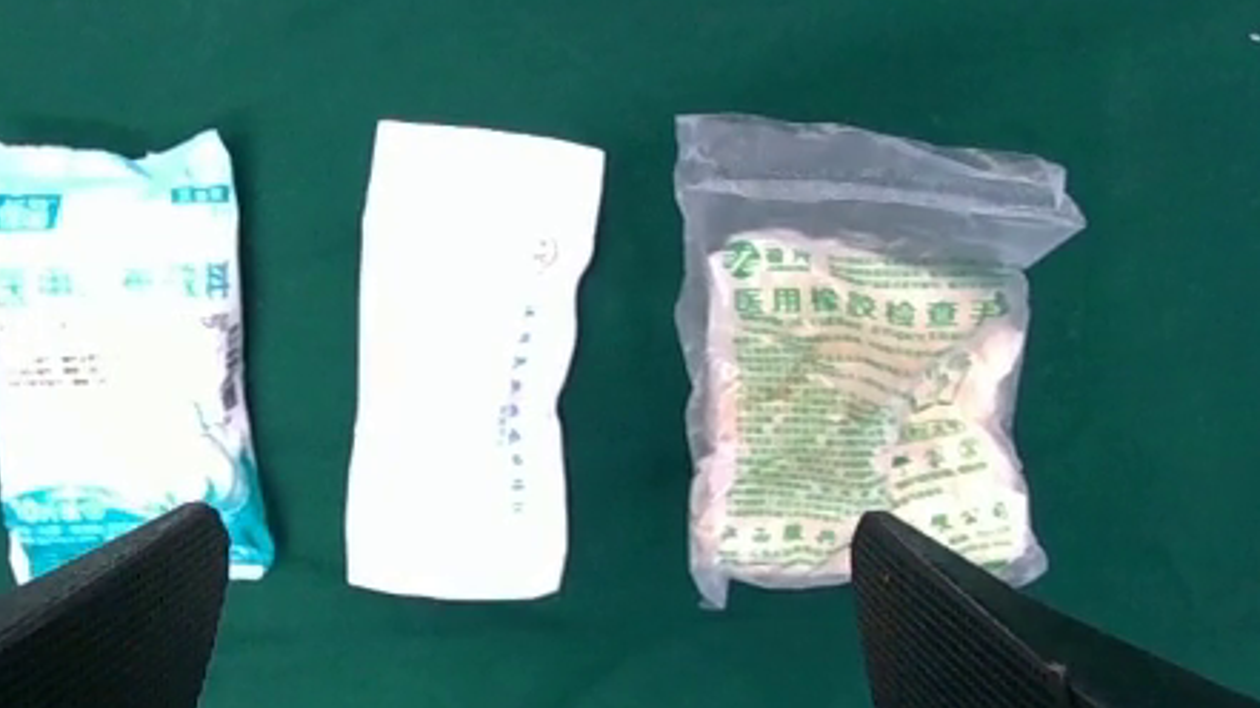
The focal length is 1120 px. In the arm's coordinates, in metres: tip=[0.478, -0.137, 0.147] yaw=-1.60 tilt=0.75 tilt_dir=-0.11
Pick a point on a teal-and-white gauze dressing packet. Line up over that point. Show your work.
Teal-and-white gauze dressing packet: pixel (110, 252)
Spot straight below the gripper: (517, 403)
Error right in the picture ≈ -0.090 m
Error up in the picture ≈ 0.034 m
Picture right, in the arm's axes = (cos(yaw), sin(yaw)) = (cos(-1.60), sin(-1.60)) = (-0.029, -1.000)
Picture up, in the arm's axes = (-sin(yaw), cos(yaw)) = (1.000, -0.029)
Move = error right × picture right + error up × picture up = -0.090 × (-0.029, -1.000) + 0.034 × (1.000, -0.029) = (0.037, 0.089) m
New position = tip + move = (0.478, -0.137) + (0.037, 0.089) = (0.515, -0.048) m
Length of the move = √(0.037² + 0.089²) = 0.096 m
Lined up already (within 0.02 m)? 0.096 ≥ 0.02, so no
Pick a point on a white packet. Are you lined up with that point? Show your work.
White packet: pixel (478, 229)
Spot straight below the gripper: (517, 403)
Error right in the picture ≈ -0.009 m
Error up in the picture ≈ 0.041 m
Picture right, in the arm's axes = (cos(yaw), sin(yaw)) = (cos(-1.60), sin(-1.60)) = (-0.029, -1.000)
Picture up, in the arm's axes = (-sin(yaw), cos(yaw)) = (1.000, -0.029)
Move = error right × picture right + error up × picture up = -0.009 × (-0.029, -1.000) + 0.041 × (1.000, -0.029) = (0.041, 0.008) m
New position = tip + move = (0.478, -0.137) + (0.041, 0.008) = (0.519, -0.129) m
Length of the move = √(0.041² + 0.008²) = 0.042 m
Lined up (within 0.02 m)? 0.042 ≥ 0.02, so no
